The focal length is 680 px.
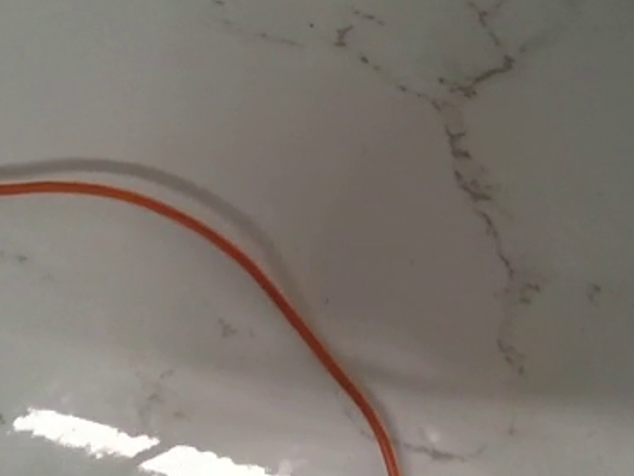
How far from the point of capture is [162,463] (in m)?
0.12

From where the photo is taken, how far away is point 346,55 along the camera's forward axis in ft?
0.35

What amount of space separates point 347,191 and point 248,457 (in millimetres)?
51

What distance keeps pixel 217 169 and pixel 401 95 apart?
3.2 centimetres

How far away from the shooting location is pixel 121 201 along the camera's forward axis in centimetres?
11.4

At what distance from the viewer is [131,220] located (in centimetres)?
11.5

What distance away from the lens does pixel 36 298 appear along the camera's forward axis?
119mm

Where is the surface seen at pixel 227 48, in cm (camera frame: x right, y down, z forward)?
(-1.4, -2.9, 10.9)

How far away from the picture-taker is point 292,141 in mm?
110

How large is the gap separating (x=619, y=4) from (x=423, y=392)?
6.8 centimetres

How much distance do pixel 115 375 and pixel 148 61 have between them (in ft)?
0.18

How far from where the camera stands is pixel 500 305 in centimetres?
11.1

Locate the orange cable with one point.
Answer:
(294, 325)

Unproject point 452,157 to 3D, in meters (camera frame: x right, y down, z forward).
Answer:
(0.021, -0.013, 0.108)

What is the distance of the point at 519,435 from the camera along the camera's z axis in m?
0.12
